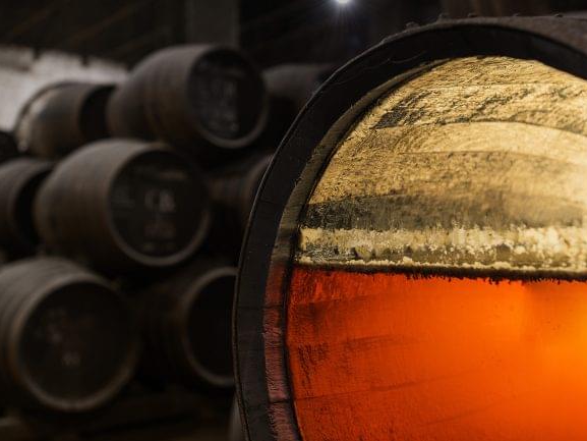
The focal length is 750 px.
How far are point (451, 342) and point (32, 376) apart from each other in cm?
281

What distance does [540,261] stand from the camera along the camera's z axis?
51.8 inches

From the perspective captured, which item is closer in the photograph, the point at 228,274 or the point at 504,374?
the point at 504,374

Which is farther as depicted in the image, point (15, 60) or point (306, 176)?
point (15, 60)

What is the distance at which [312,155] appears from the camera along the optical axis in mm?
1225

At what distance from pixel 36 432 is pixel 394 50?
3.57 metres

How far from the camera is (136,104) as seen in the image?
4816mm

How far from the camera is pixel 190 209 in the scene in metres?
4.41

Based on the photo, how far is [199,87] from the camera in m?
4.65

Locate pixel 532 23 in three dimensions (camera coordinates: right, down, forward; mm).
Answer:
(268, -220, 847)

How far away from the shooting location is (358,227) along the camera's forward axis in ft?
4.38

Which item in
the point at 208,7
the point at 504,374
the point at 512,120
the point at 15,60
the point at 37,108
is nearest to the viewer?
the point at 512,120

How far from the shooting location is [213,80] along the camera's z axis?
4724 mm

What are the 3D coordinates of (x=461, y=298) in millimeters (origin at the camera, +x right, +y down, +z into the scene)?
(316, 148, 1421)

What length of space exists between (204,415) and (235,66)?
2221 millimetres

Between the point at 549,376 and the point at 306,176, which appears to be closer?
the point at 306,176

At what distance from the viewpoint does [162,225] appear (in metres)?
4.25

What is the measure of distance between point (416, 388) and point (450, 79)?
56cm

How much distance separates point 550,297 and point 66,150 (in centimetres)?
486

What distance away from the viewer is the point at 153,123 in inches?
185

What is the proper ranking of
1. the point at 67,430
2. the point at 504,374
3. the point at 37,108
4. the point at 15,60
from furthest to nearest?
the point at 15,60 → the point at 37,108 → the point at 67,430 → the point at 504,374

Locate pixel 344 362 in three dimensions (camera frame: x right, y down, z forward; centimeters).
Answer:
(9, 24, 130)

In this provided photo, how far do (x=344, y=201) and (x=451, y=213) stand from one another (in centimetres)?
22
